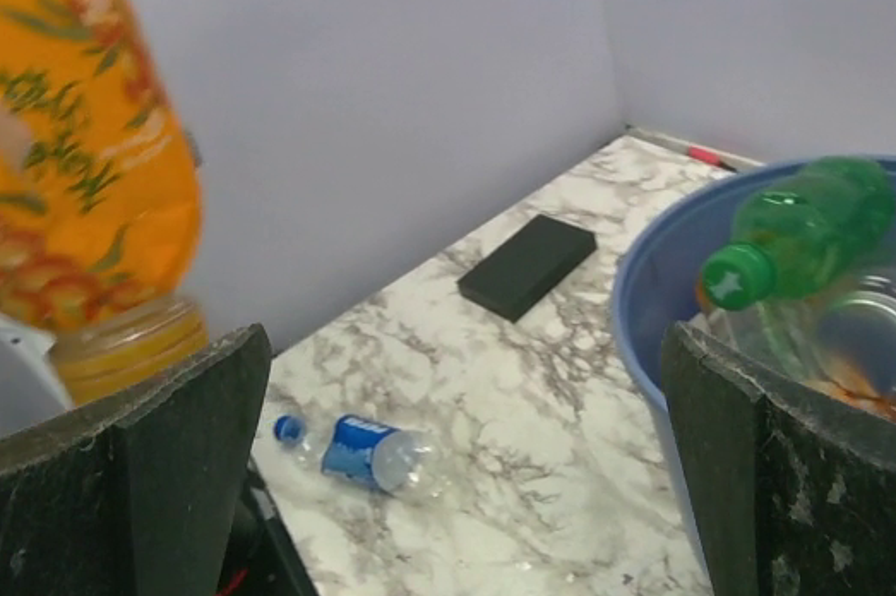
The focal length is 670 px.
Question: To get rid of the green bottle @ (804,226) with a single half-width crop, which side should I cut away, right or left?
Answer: Right

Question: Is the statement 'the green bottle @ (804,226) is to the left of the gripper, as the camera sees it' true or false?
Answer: False

